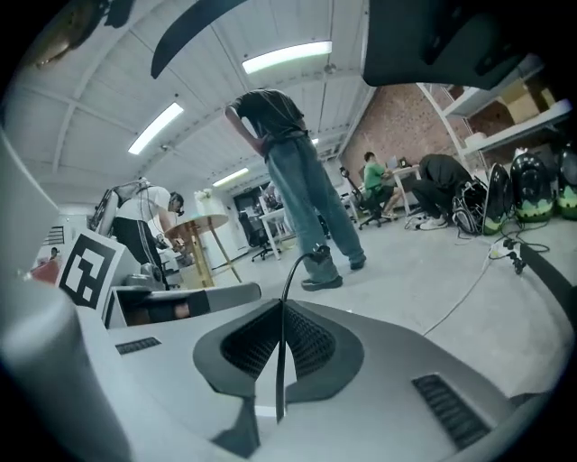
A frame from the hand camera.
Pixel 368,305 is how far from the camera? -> 519 mm.
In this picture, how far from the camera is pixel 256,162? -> 3943 mm.
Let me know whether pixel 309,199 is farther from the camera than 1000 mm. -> No.
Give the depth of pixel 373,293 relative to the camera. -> 578 mm.
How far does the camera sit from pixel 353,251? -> 893 mm.
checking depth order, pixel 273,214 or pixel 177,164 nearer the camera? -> Pixel 273,214.
